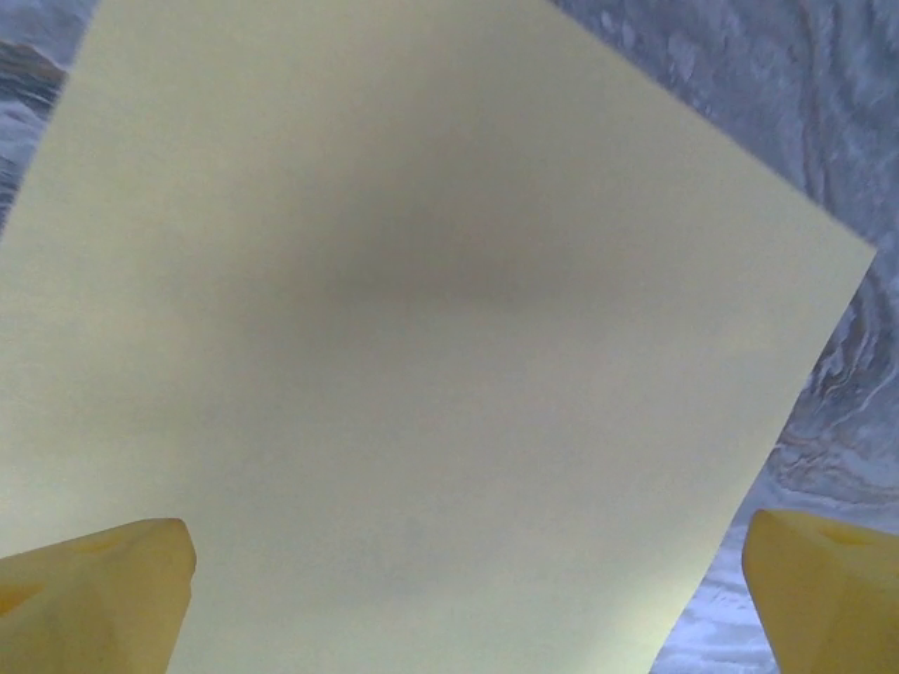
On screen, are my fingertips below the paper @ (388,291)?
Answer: yes
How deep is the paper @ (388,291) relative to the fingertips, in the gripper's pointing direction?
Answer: 47 millimetres
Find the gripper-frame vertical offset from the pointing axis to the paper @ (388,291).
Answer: up 28 millimetres
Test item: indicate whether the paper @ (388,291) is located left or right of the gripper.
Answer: left
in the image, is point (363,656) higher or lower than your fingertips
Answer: lower
